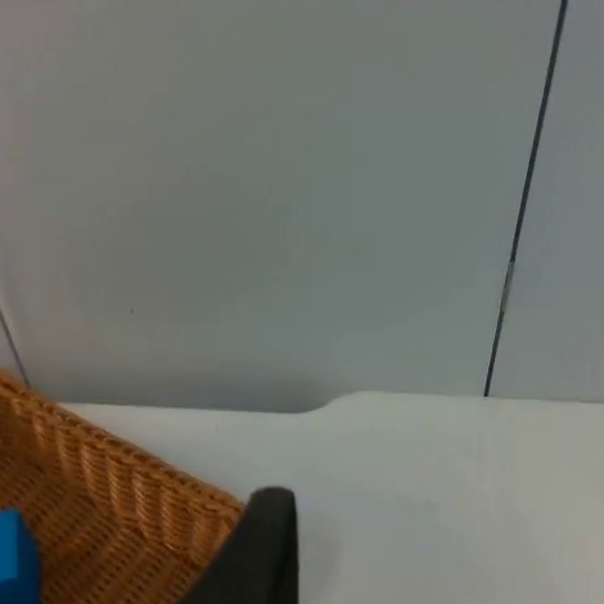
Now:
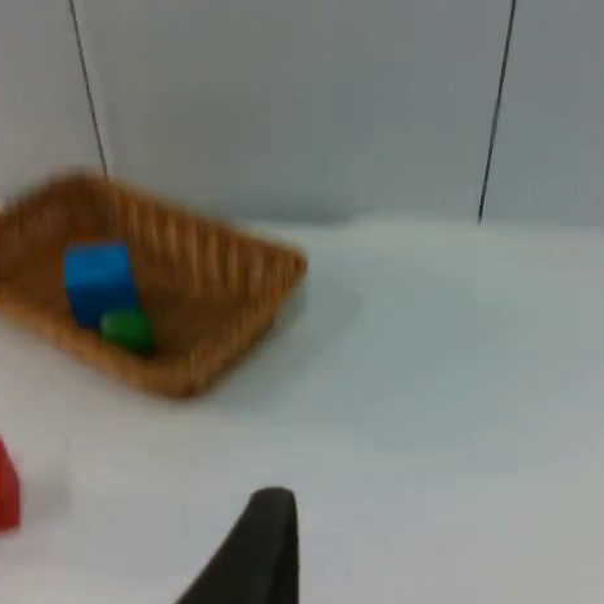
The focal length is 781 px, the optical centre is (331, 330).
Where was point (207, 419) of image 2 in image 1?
out of view
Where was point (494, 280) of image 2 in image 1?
[510, 501]
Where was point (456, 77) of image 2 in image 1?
[456, 246]
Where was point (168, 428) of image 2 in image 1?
out of view
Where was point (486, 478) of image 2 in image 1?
out of view
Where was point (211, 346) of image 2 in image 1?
out of view
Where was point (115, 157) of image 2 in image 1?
[20, 329]
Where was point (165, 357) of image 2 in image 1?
out of view
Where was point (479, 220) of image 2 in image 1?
[486, 392]
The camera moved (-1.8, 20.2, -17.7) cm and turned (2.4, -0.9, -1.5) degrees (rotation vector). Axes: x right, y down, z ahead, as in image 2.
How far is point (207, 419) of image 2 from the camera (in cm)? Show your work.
Same point in image 1: out of view, so can't triangulate
Depth by eye ≈ 59.7 cm
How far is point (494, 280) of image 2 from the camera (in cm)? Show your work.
Same point in image 1: (510, 501)
Lens distortion: small
With the camera's turn undone = (510, 501) rotated by (-2.4, 0.9, 1.5) degrees = (520, 541)
Shift in y = 541 - 280 = 261 px
Pixels from centre = 541 - 330 = 211 px
Depth = (focal length · move down - pixels from centre · move ahead) / shift = (781 · 20.2 - 211 · (-17.7)) / 261 = (15776.2 - (-3734.7)) / 261 = 19510.9 / 261 = 74.8 cm
